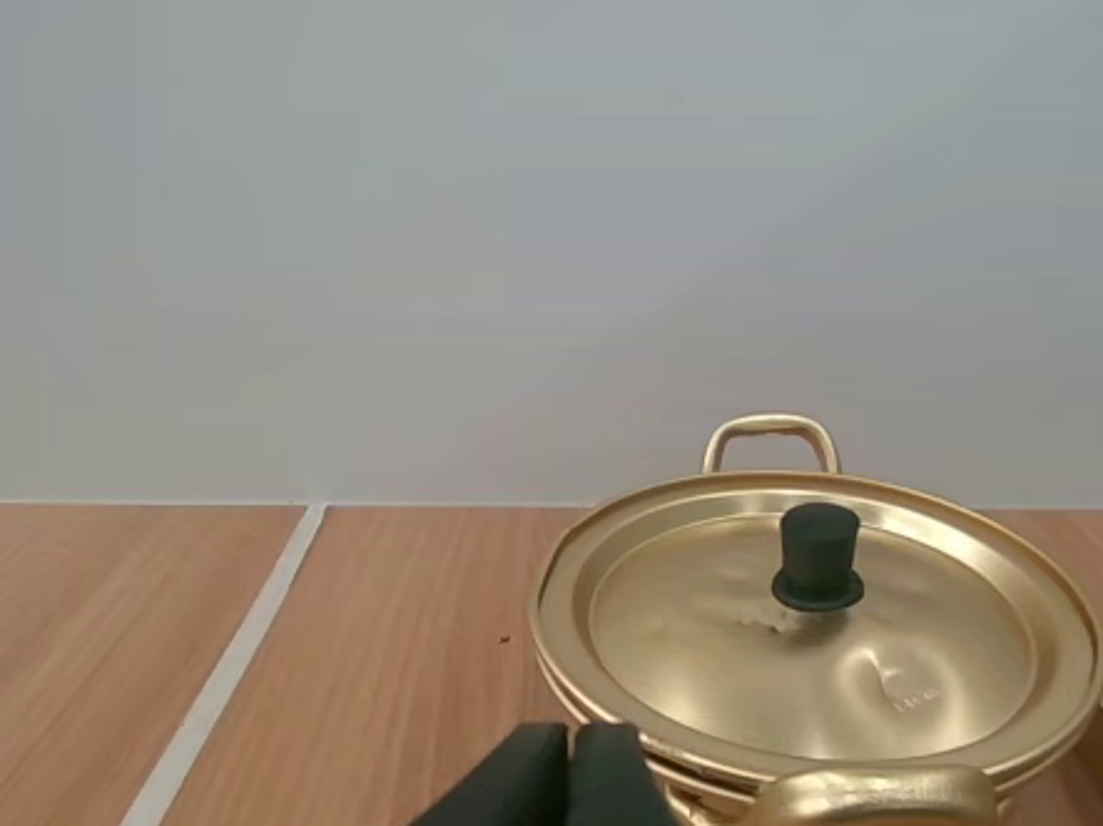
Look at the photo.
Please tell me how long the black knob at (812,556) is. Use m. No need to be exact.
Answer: 0.03
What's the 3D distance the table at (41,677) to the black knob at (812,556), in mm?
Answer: 292
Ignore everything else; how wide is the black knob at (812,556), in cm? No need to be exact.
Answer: 2
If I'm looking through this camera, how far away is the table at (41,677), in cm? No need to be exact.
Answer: 36
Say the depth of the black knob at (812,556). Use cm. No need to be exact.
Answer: 28
